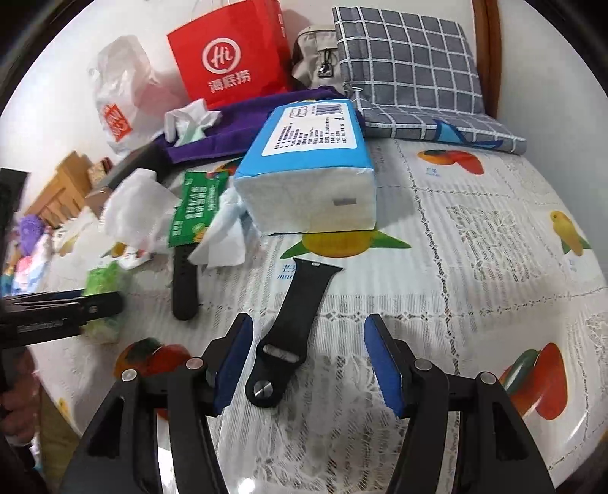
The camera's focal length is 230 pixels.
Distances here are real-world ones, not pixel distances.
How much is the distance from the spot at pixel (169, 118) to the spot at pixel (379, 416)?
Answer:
Roughly 50.4 cm in a straight line.
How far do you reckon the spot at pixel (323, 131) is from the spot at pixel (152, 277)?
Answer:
Best guess: 18.6 cm.
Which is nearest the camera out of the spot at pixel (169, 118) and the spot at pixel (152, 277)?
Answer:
The spot at pixel (152, 277) is in front.
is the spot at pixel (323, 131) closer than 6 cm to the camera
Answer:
nope
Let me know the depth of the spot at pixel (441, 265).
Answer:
Depth: 13.6 cm.
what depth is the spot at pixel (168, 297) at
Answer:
Depth: 15.5 cm.
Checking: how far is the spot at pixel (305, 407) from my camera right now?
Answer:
Around 9.9 cm.
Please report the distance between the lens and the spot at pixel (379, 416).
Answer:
I'd say 9.0 cm.
